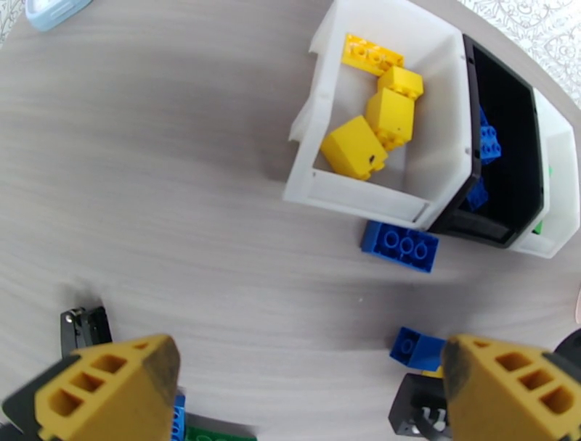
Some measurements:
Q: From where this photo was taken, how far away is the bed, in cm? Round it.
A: no bed in this image
Q: What's the camera's distance to the black bin, in cm? Round it.
A: approximately 25 cm
